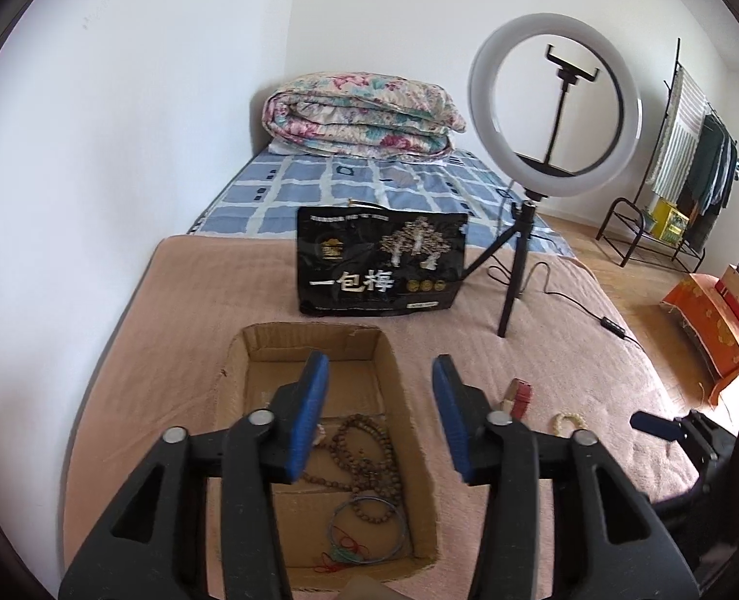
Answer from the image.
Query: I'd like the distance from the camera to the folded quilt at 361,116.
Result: 91.8 centimetres
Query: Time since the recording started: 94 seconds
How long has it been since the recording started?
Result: 94 seconds
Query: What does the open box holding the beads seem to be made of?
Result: Brown cardboard
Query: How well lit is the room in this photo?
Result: The room is brightly and fairly evenly lit.
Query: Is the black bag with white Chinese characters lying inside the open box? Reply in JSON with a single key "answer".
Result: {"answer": "no"}
